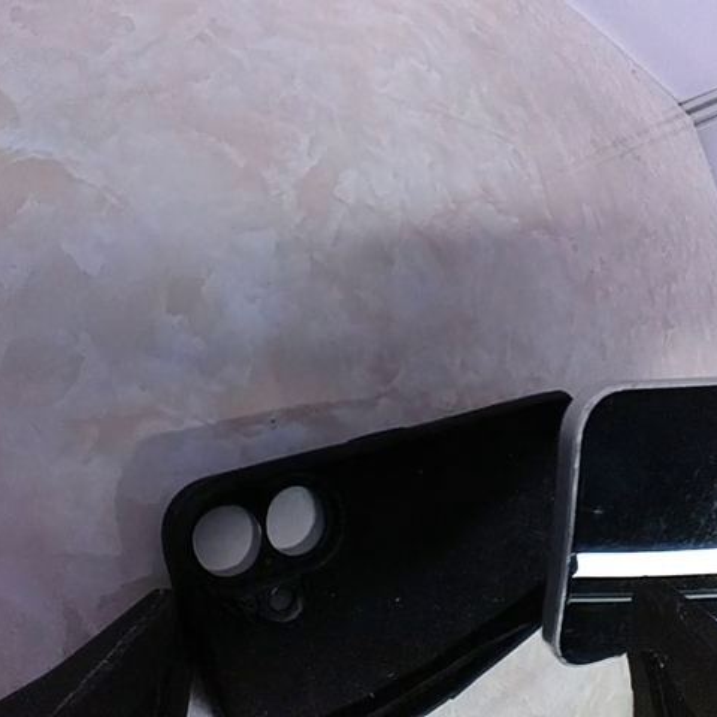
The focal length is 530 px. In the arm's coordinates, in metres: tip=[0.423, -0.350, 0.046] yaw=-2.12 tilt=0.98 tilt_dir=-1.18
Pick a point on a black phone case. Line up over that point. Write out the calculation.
Black phone case: at (417, 590)
Where the gripper would land: (319, 599)
Gap right in the picture ≈ 0.032 m
Gap up in the picture ≈ 0.000 m
Picture right, in the arm's axes = (cos(yaw), sin(yaw)) = (cos(-2.12), sin(-2.12)) = (-0.522, -0.853)
Picture up, in the arm's axes = (-sin(yaw), cos(yaw)) = (0.853, -0.522)
Move = gap right · picture right + gap up · picture up = 0.032 · (-0.522, -0.853) + 0.000 · (0.853, -0.522) = (-0.017, -0.027) m
New position = tip + move = (0.423, -0.350) + (-0.017, -0.027) = (0.406, -0.377) m
Distance to move = √((-0.017)² + (-0.027)²) = 0.032 m
Lined up to begin with (within 0.02 m)? 0.032 ≥ 0.02, so no
